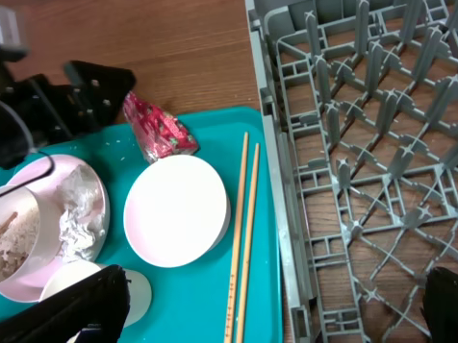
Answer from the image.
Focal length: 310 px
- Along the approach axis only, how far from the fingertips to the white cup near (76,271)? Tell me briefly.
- 0.156 m or so.
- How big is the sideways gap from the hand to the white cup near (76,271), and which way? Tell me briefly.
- For the white cup near (76,271): 0.192 m left.
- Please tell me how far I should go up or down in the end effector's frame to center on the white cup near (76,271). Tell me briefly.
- Go 0.142 m down.
